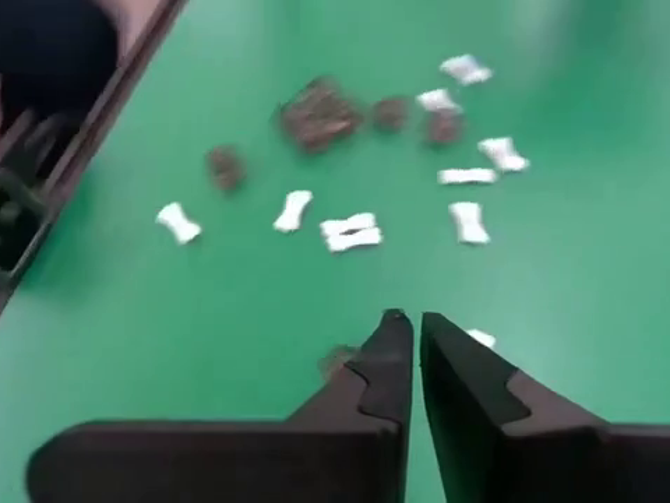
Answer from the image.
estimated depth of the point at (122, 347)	9 inches.
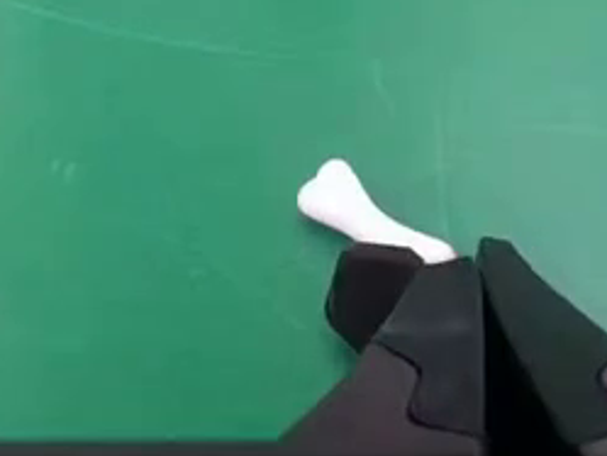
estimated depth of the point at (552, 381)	3 inches.
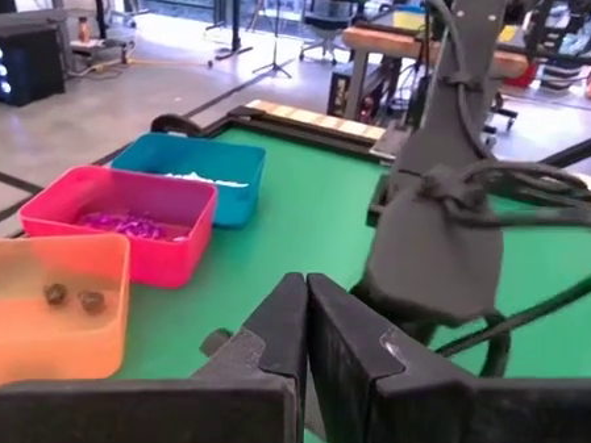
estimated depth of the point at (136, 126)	107 inches.
